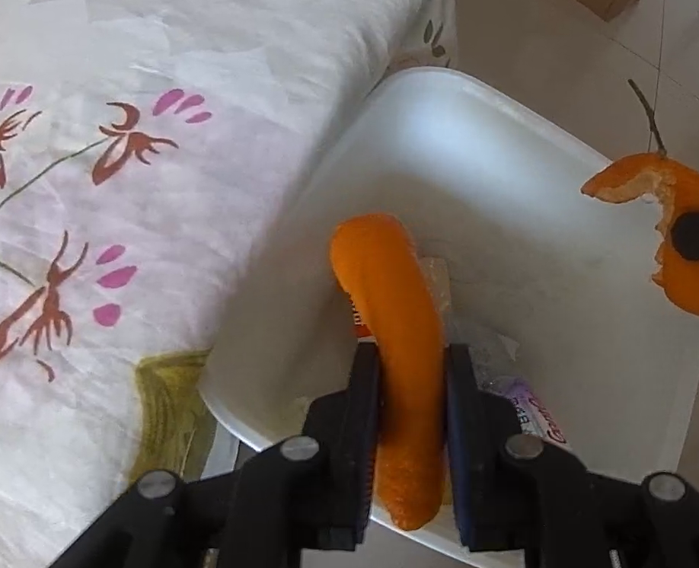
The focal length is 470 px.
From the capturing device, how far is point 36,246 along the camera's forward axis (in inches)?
5.10

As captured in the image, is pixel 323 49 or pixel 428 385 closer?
pixel 428 385

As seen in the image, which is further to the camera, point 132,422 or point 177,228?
point 177,228

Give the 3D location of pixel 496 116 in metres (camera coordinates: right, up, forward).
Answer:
(0.083, 0.096, 0.248)

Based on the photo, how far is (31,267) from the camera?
0.13 meters

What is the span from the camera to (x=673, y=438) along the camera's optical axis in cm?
17.7

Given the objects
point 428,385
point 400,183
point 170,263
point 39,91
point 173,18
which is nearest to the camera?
point 428,385

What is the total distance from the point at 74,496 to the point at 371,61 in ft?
0.63

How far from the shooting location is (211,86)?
16.1cm

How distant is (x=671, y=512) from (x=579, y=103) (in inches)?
28.75

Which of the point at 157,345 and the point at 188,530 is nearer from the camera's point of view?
the point at 188,530

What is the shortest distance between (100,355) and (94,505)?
42 mm

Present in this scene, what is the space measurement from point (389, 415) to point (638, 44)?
101.3cm

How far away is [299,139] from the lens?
15.6 centimetres

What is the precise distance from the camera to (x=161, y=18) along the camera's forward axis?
0.578 feet

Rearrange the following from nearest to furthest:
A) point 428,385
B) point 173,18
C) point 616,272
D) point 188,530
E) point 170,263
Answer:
point 188,530
point 428,385
point 170,263
point 173,18
point 616,272

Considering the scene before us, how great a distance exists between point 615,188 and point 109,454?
0.650 ft

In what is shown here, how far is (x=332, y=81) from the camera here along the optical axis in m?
0.17

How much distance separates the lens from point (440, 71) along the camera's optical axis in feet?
0.79

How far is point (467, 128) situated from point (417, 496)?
226 mm

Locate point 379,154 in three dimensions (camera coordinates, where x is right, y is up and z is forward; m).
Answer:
(0.017, 0.078, 0.276)

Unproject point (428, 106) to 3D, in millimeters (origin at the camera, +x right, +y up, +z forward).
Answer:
(45, 104, 259)

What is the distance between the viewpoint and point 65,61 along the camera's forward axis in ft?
0.53
